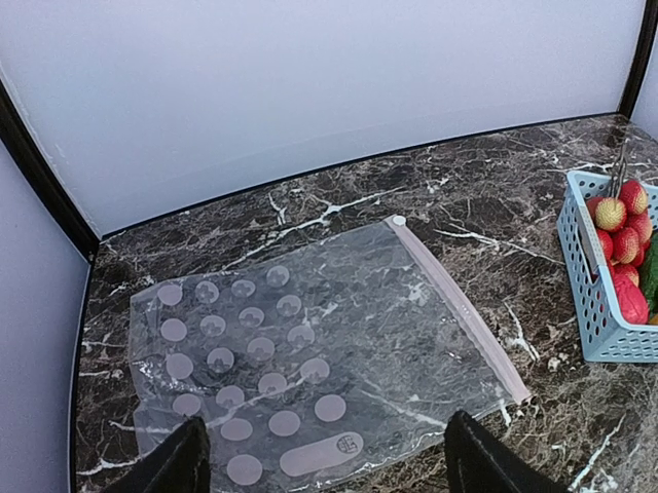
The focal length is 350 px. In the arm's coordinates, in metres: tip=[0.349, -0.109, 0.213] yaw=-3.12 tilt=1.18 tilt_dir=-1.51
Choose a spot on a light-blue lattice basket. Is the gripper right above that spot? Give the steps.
Light-blue lattice basket: at (596, 308)
Spot straight below the gripper: (350, 486)
Offset right in the picture: about 0.241 m
Offset up in the picture: about 0.108 m
Picture right, in the arm's axes = (cos(yaw), sin(yaw)) = (cos(-3.12), sin(-3.12)) = (-1.000, -0.022)
Picture up, in the arm's axes = (-sin(yaw), cos(yaw)) = (0.022, -1.000)
Move = offset right * picture right + offset up * picture up = 0.241 * (-1.000, -0.022) + 0.108 * (0.022, -1.000) = (-0.239, -0.113) m
Goal = tip + move = (0.349, -0.109) + (-0.239, -0.113) = (0.110, -0.222) m
Length of the move = sqrt((-0.239)^2 + (-0.113)^2) = 0.264 m
Lined up (within 0.02 m)? 0.264 >= 0.02, so no
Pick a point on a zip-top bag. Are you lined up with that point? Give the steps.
Zip-top bag: at (308, 358)
Spot straight below the gripper: (350, 486)
Offset right in the picture: about -0.034 m
Offset up in the picture: about 0.120 m
Picture right, in the arm's axes = (cos(yaw), sin(yaw)) = (cos(-3.12), sin(-3.12)) = (-1.000, -0.022)
Picture up, in the arm's axes = (-sin(yaw), cos(yaw)) = (0.022, -1.000)
Move = offset right * picture right + offset up * picture up = -0.034 * (-1.000, -0.022) + 0.120 * (0.022, -1.000) = (0.037, -0.119) m
Goal = tip + move = (0.349, -0.109) + (0.037, -0.119) = (0.386, -0.228) m
Length of the move = sqrt(0.037^2 + (-0.119)^2) = 0.125 m
Lined up (within 0.02 m)? 0.125 >= 0.02, so no
